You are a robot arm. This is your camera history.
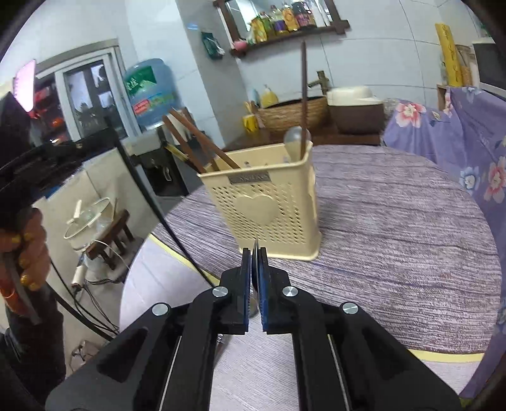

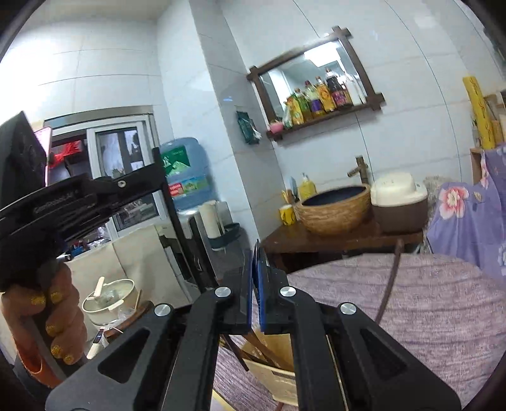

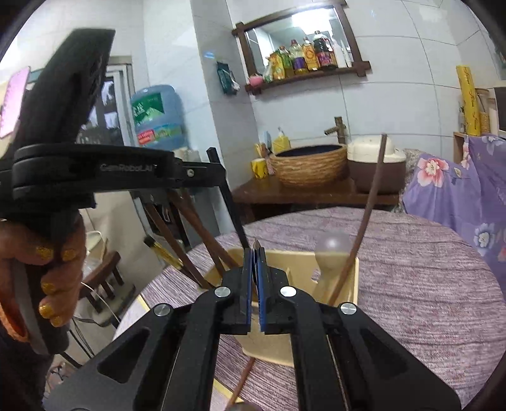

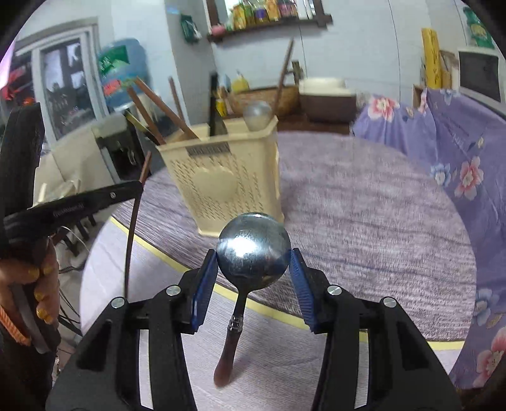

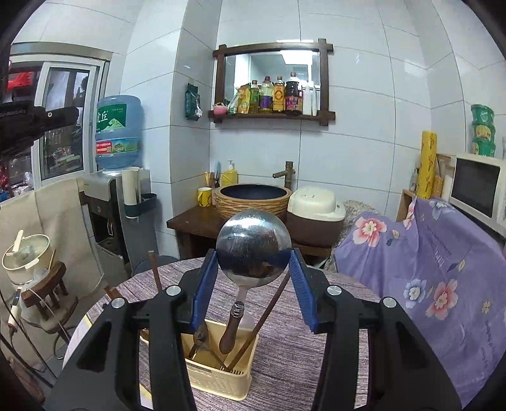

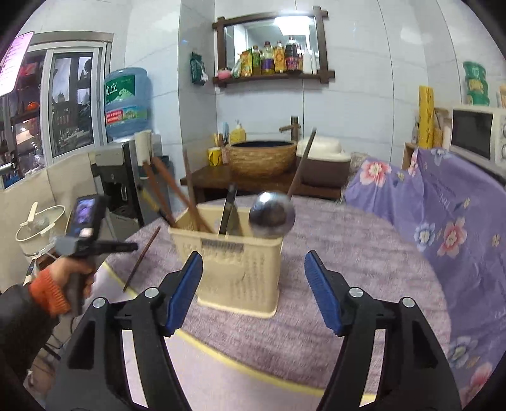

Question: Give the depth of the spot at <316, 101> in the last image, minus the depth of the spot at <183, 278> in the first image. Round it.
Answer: 72 cm

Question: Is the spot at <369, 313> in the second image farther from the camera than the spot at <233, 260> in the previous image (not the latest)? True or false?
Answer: true

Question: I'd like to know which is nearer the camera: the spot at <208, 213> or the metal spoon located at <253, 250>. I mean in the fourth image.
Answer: the metal spoon located at <253, 250>

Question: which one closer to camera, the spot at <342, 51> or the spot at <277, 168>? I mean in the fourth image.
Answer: the spot at <277, 168>

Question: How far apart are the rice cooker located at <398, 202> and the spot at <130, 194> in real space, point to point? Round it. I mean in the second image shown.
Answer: 69 cm

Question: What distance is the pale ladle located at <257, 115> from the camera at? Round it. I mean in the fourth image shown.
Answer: 23 cm

